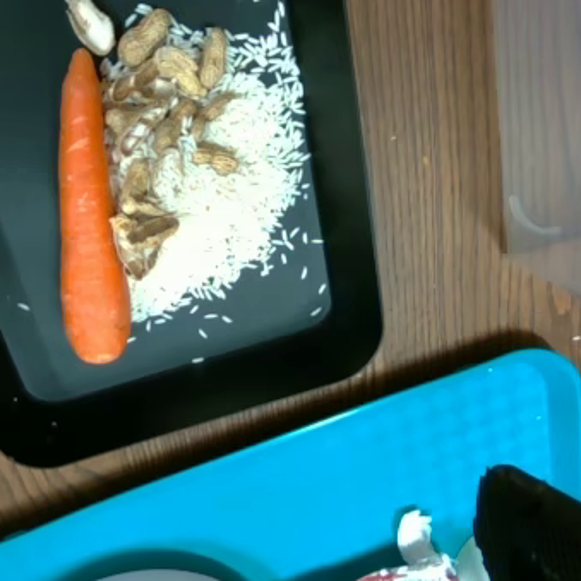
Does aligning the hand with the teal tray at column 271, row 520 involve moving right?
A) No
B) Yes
B

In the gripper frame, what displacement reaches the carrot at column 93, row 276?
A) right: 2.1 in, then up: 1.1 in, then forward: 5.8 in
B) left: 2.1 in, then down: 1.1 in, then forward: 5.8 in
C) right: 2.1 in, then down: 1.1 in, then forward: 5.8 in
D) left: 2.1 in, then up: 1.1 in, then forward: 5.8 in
B

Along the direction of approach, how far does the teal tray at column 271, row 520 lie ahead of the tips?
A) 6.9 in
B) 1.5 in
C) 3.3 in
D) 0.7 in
A

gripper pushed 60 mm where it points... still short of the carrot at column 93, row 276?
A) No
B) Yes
B

